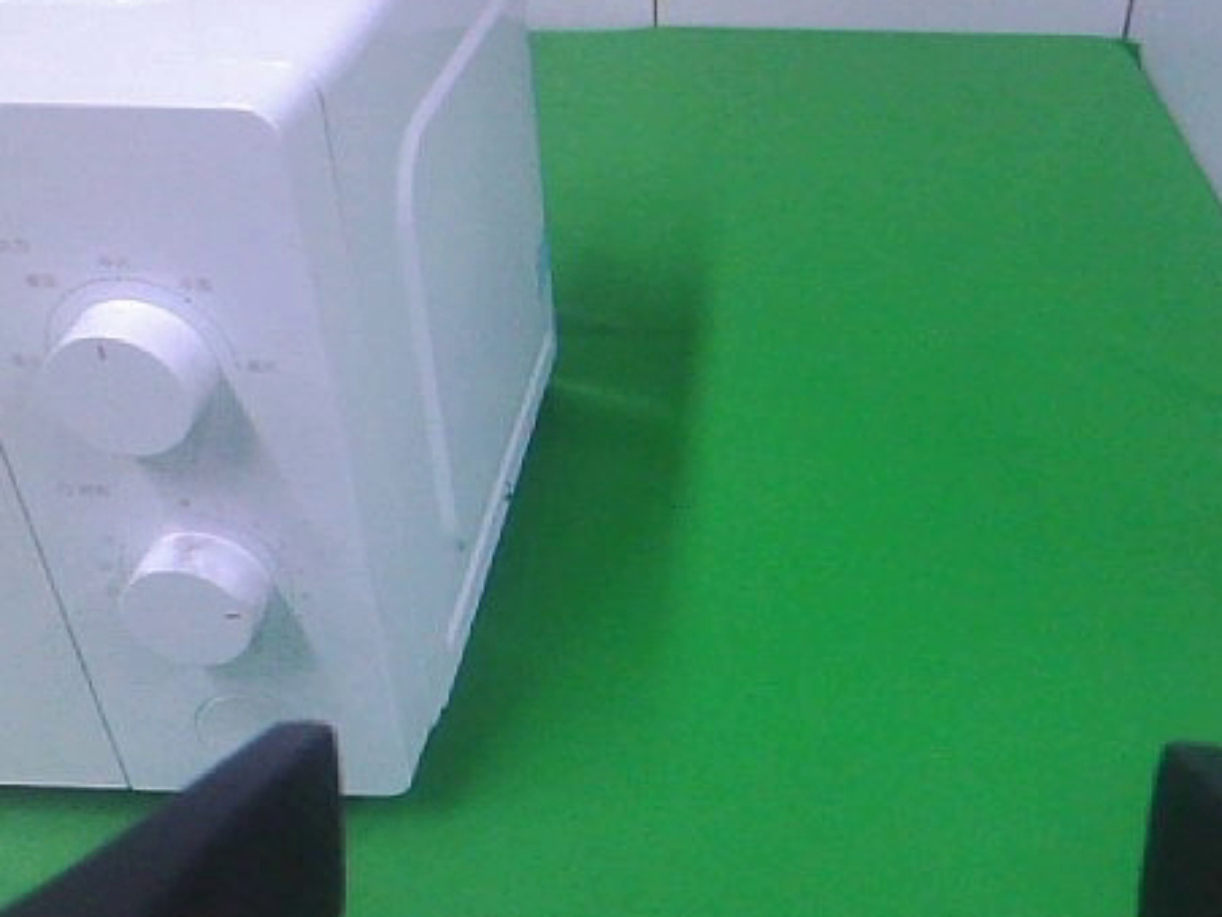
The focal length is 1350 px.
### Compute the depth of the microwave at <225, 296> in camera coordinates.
That's 33 cm.

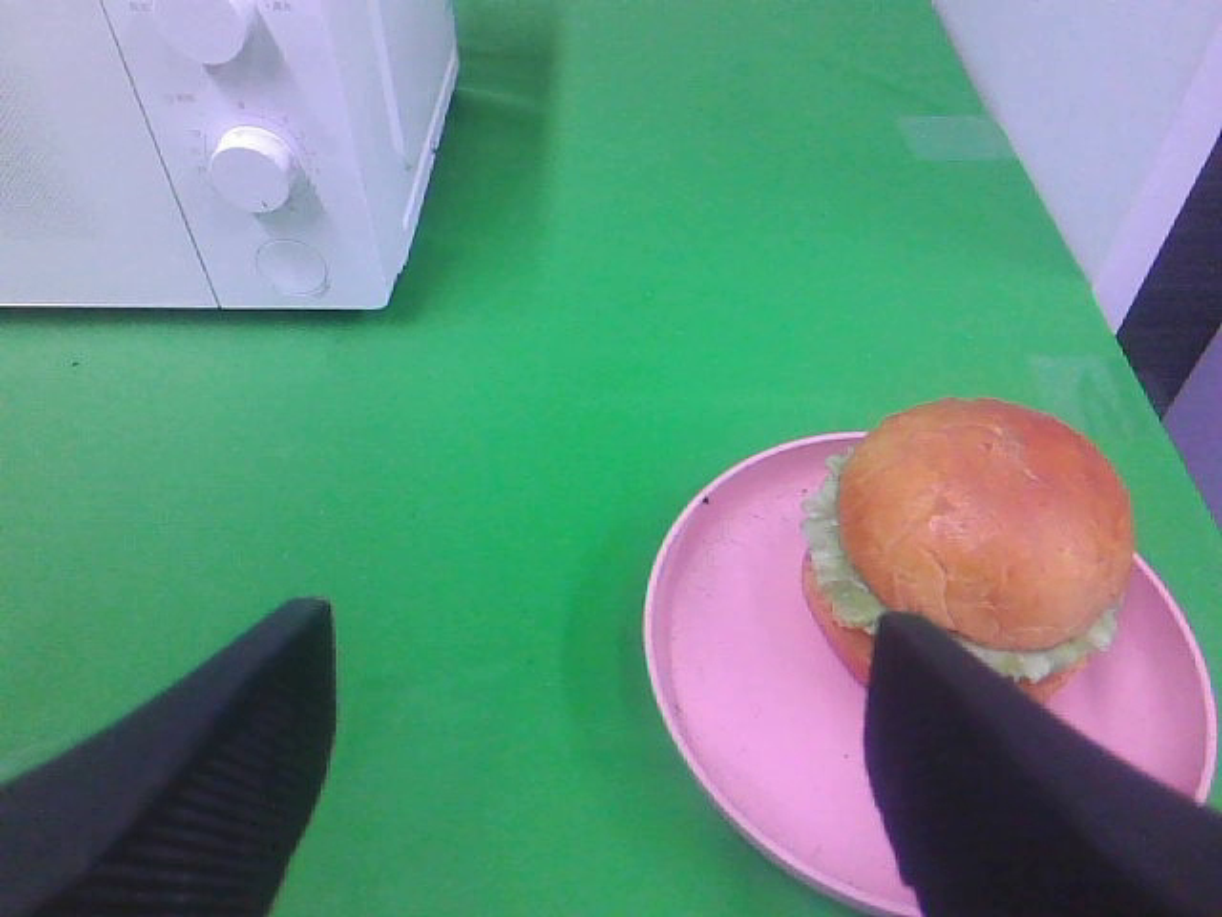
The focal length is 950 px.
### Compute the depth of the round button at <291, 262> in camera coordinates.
That's 50 cm.

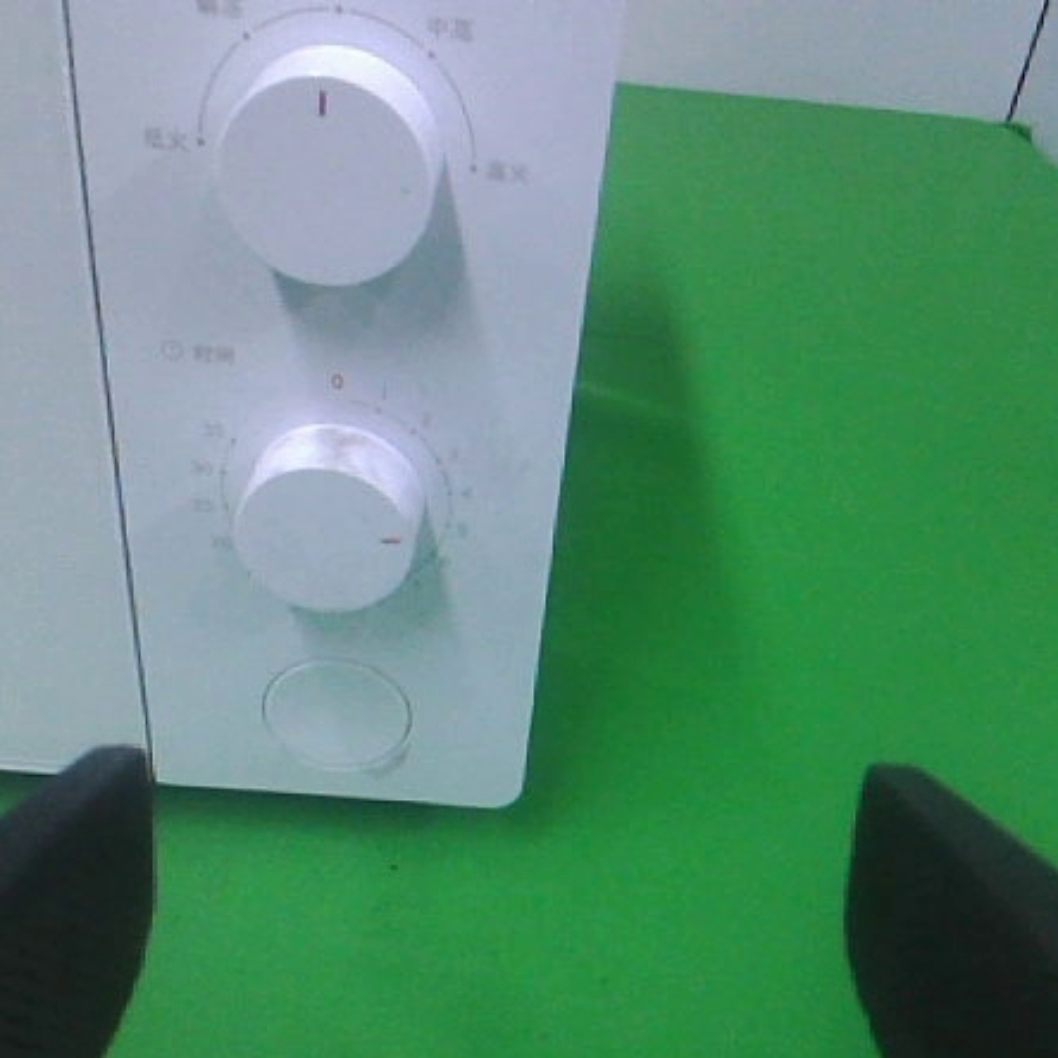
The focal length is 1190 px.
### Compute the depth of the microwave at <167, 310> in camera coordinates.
That's 23 cm.

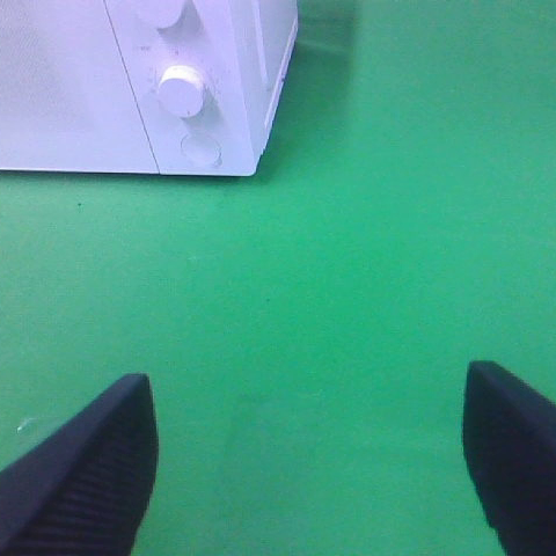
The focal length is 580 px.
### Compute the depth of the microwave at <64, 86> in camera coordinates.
That's 48 cm.

